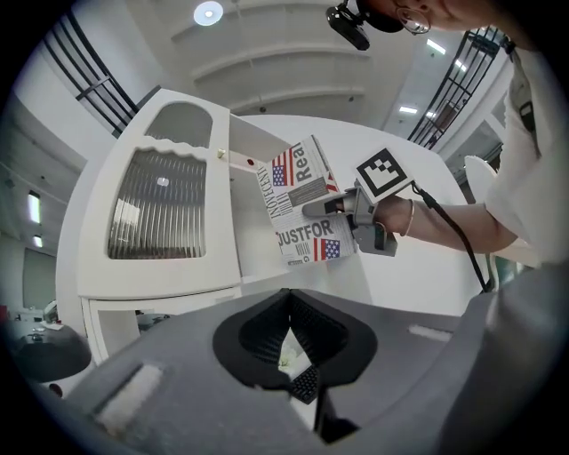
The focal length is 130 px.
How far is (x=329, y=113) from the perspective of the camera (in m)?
2.65

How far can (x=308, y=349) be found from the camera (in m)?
0.08

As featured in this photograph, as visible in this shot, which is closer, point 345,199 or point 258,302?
point 258,302

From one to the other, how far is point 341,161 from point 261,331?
1.27 m

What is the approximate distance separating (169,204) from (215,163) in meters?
0.16

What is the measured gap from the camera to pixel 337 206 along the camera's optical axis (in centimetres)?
21.8

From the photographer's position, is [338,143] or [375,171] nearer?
[375,171]

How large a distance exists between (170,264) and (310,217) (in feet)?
0.90

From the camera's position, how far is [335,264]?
0.82 meters

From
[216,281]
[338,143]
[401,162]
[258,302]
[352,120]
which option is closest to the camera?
[258,302]

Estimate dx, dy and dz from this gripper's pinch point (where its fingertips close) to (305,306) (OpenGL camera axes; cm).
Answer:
(0.5, -0.2, 2.6)

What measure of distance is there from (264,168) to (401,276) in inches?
39.14

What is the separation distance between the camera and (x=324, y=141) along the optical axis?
1.21 metres

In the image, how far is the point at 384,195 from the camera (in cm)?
15.3

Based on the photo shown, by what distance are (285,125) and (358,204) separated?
1.76 metres

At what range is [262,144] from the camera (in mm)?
636

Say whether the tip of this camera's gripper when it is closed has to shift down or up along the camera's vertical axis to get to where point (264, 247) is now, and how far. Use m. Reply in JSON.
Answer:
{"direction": "down", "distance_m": 0.048}

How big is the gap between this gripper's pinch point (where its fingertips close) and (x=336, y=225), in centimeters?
17.0

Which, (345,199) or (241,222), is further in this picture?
(241,222)

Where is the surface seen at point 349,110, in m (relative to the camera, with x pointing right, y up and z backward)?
(1.616, 2.931, -2.581)

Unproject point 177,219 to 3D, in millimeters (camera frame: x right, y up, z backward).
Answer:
(-209, 13, -218)

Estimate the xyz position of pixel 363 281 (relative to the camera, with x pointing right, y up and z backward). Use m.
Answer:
(0.448, -0.321, -0.684)

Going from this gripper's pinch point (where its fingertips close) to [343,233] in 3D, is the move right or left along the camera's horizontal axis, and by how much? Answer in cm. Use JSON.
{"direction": "right", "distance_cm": 10.0}

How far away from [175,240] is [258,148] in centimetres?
62.8

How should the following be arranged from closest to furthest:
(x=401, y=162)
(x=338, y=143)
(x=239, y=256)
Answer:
(x=401, y=162) → (x=239, y=256) → (x=338, y=143)

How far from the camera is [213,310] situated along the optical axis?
7.1 cm

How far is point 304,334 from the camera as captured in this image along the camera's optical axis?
0.08 meters
